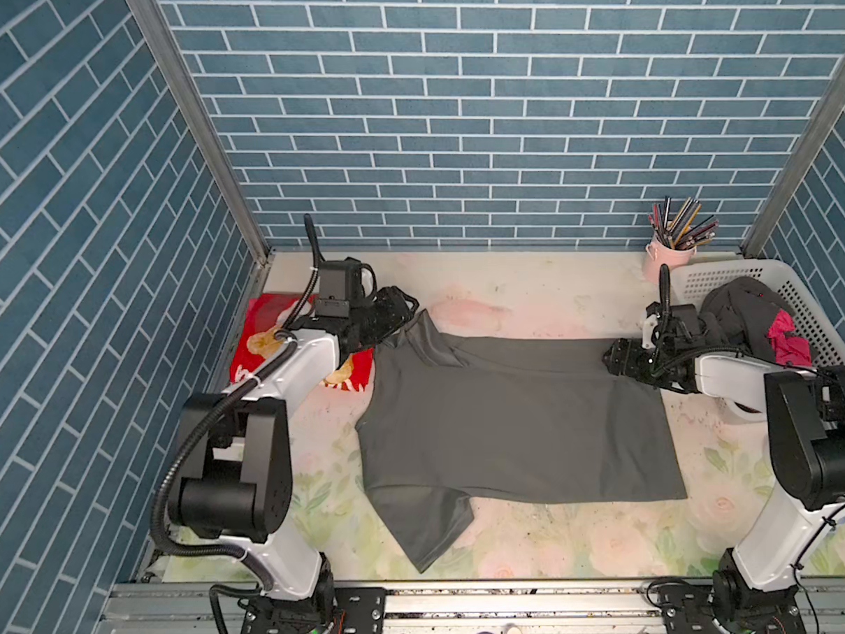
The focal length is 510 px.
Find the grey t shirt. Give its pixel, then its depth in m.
(449, 428), 0.946 m
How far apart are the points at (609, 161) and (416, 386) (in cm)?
61.0
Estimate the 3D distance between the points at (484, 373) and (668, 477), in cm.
37.9
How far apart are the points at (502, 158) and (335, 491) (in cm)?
71.2
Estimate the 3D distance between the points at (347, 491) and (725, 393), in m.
0.62
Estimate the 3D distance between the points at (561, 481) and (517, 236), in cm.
59.2
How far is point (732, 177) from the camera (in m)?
1.12
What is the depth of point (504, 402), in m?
0.98
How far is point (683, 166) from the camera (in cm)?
109.2
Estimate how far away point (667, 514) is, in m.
0.85
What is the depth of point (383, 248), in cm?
127.7
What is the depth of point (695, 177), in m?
1.12
